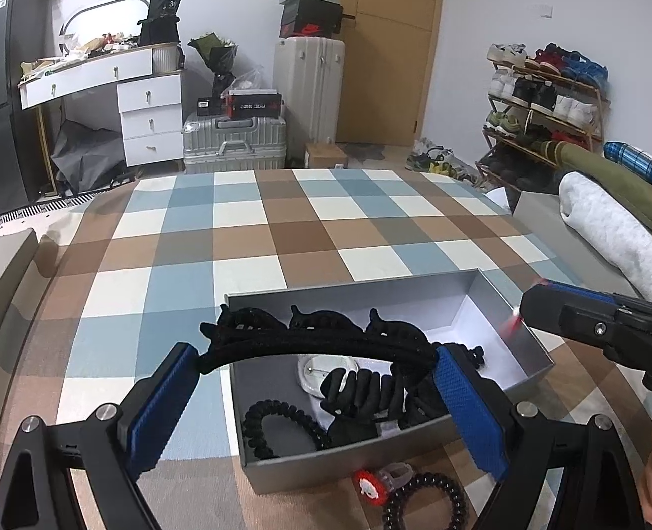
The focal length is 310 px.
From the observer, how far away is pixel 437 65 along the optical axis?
190.5 centimetres

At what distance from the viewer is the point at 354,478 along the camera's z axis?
0.147 meters

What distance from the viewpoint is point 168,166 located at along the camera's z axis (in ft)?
4.740

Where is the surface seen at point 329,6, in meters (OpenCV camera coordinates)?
(0.033, -1.374, 1.219)

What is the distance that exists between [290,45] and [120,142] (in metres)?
1.076

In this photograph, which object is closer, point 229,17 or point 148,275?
point 148,275

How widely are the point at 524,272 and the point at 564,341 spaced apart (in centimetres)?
11.6

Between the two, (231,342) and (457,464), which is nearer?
(231,342)

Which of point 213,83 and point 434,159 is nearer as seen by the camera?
point 213,83

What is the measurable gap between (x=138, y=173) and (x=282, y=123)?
847 millimetres

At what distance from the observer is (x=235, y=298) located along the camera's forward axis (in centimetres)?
16.6

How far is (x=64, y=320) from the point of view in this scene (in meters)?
0.196

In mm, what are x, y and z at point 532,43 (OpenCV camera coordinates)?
(1181, -1242, 1100)

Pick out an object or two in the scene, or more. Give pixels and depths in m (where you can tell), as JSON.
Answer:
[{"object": "open grey box", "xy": [529, 343], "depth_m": 0.166}, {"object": "black headband", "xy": [316, 340], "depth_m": 0.112}, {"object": "black spiral hair tie", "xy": [278, 425]}, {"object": "clear bangle", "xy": [311, 370]}, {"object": "small red-and-white ring", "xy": [374, 486]}]

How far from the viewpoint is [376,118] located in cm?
210.8

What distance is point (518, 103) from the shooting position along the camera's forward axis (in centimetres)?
110.2

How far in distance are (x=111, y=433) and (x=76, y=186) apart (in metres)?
1.852

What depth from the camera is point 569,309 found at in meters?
0.097
